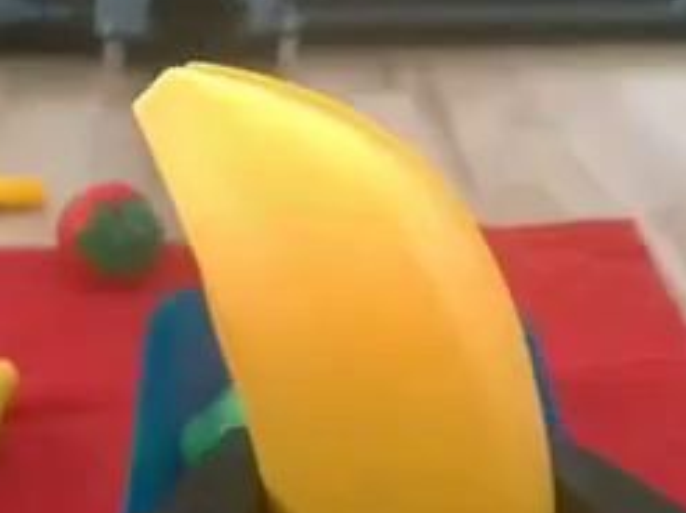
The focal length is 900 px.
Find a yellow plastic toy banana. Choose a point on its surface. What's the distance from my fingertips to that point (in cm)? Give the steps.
Where the fingertips would meet: at (396, 495), depth: about 10.9 cm
Yellow plastic toy banana: at (361, 308), depth: about 8.5 cm
Ahead = object depth - fingertip depth = 8.5 - 10.9 = -2.4 cm
Right of the fingertips: about -0.6 cm
Down from the fingertips: about -2.2 cm
Distance = sqrt(ahead^2 + right^2 + down^2) = sqrt((-2.4)^2 + (-0.6)^2 + (-2.2)^2) = 3.3 cm
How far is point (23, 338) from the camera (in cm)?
37.0
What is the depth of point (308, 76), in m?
0.554
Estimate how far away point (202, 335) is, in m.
0.309
